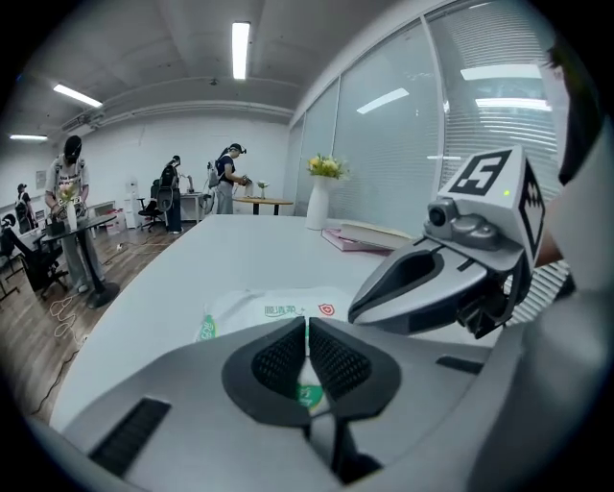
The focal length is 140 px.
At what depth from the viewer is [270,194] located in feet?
11.580

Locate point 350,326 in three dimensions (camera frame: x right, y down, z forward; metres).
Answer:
(0.030, 0.055, 0.089)

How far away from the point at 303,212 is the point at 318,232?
1718mm

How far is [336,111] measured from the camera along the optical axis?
4.074 ft

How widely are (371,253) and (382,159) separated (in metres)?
0.792

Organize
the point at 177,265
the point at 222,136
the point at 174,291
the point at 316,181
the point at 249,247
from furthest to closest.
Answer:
the point at 222,136, the point at 316,181, the point at 249,247, the point at 177,265, the point at 174,291

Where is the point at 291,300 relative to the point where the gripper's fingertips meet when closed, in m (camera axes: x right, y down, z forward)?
(-0.023, 0.001, 0.030)

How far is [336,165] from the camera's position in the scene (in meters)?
0.557

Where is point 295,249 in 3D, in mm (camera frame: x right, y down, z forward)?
(-32, 10, 407)

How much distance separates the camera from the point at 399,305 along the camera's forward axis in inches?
3.34

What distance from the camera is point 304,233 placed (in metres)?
0.575

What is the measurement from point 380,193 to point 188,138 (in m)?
4.291

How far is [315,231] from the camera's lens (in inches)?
24.81

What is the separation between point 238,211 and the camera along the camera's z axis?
11.705 ft

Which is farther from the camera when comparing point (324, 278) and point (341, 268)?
point (341, 268)

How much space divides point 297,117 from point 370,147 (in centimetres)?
249.5

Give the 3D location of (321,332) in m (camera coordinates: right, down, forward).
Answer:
(0.010, 0.057, 0.087)

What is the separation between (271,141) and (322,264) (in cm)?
394.9

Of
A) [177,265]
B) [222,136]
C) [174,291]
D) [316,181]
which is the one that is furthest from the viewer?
[222,136]

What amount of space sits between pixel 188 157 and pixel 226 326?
4305 millimetres

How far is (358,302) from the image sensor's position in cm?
11.3

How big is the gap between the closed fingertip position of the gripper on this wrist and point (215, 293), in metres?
0.174

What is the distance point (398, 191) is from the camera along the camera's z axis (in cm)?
75.7

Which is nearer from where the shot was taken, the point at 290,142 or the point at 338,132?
the point at 338,132

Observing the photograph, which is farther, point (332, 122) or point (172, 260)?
point (332, 122)

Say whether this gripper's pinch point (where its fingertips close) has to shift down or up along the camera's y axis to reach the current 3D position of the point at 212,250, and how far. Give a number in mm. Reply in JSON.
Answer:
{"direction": "up", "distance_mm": 42}

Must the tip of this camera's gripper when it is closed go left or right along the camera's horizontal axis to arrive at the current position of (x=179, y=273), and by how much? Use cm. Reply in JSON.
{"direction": "left", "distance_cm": 24.9}
